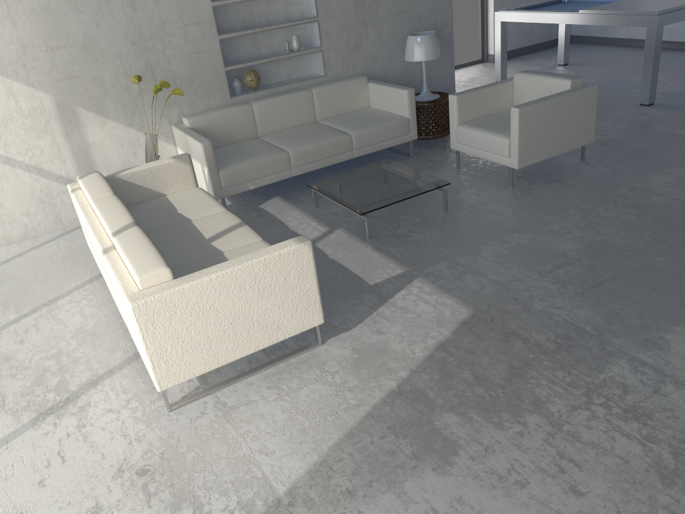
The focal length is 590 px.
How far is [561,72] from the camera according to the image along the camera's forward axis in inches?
292

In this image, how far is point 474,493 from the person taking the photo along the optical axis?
6.68 ft

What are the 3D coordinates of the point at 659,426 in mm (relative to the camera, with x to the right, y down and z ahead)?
(1169, 625, 2197)

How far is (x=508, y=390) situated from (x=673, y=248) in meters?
1.55

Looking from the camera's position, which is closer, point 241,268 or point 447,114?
point 241,268

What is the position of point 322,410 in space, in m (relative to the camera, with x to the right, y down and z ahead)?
(-0.08, 0.64, 2.50)

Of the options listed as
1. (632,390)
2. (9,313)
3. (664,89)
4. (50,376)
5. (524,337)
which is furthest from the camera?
(664,89)

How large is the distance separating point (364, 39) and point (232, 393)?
394cm

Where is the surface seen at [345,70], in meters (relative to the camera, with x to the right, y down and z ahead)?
(0.02, -1.73, 5.52)

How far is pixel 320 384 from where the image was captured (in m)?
2.64

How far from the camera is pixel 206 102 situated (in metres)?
4.99

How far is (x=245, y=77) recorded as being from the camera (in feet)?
17.0

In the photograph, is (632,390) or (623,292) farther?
(623,292)

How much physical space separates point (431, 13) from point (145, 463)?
16.2 feet

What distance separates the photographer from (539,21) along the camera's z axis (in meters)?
6.49

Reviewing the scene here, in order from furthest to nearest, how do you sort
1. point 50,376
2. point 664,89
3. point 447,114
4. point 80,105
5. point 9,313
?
point 664,89 → point 447,114 → point 80,105 → point 9,313 → point 50,376

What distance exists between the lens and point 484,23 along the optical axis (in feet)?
27.3

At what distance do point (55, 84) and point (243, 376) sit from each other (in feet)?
9.72

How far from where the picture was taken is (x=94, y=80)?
4.51m

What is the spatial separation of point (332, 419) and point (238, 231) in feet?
4.29

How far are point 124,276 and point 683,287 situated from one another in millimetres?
2664

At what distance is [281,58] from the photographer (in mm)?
5177

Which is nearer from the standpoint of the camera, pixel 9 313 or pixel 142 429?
pixel 142 429
